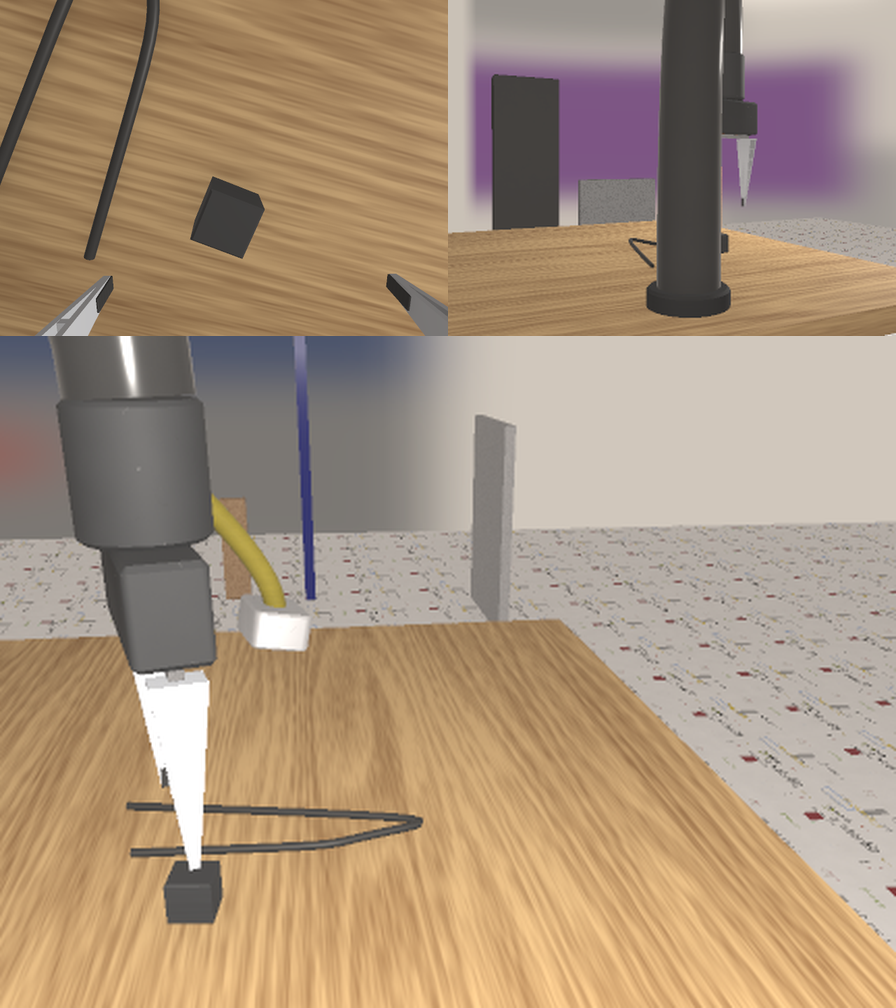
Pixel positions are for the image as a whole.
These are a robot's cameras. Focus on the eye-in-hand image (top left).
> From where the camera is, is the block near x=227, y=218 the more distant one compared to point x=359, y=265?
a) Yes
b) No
b
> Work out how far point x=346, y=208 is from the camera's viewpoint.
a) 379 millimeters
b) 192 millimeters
b
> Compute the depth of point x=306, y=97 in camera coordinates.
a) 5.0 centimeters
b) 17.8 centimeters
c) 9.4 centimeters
b
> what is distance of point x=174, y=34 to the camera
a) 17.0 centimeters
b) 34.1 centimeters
a
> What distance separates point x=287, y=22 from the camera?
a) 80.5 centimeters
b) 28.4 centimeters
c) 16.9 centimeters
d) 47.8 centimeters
c
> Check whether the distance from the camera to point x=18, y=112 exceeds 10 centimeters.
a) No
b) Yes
b
